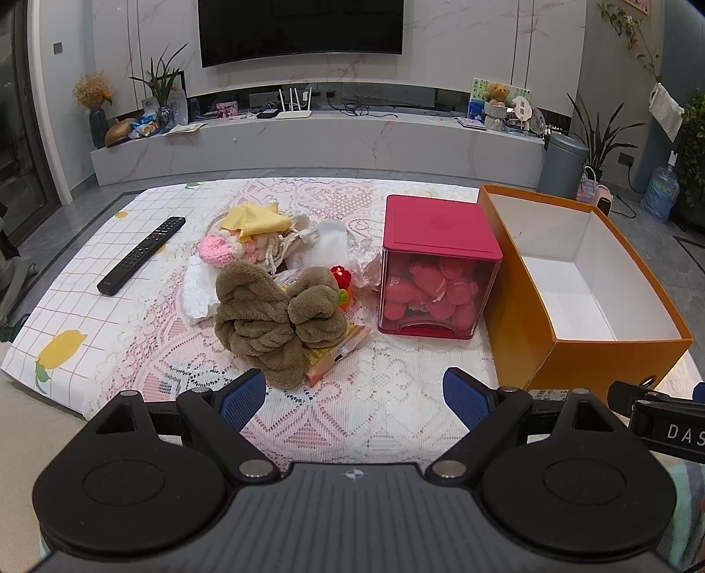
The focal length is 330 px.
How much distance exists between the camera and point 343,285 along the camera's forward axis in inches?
15.17

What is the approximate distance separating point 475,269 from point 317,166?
1.687 metres

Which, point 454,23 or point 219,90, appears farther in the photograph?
point 219,90

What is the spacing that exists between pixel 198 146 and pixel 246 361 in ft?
6.246

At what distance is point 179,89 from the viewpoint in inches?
63.43

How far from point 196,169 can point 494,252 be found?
6.795 feet

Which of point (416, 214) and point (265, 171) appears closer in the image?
point (416, 214)

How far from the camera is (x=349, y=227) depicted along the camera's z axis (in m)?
0.553

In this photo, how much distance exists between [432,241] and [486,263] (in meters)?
0.059

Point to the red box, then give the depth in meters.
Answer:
(439, 265), 0.323 meters

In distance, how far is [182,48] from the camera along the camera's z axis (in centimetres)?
142.8

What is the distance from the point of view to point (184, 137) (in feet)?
5.500

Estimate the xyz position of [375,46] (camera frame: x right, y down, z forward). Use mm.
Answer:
(116, -1362, 1405)

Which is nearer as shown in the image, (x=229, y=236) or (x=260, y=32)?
(x=229, y=236)

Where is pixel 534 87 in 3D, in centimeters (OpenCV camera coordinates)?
(111.0, -129.7, 149.1)

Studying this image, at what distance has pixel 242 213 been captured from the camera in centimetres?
41.9

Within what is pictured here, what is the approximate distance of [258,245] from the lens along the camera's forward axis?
15.71 inches

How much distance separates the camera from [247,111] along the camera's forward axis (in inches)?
70.32
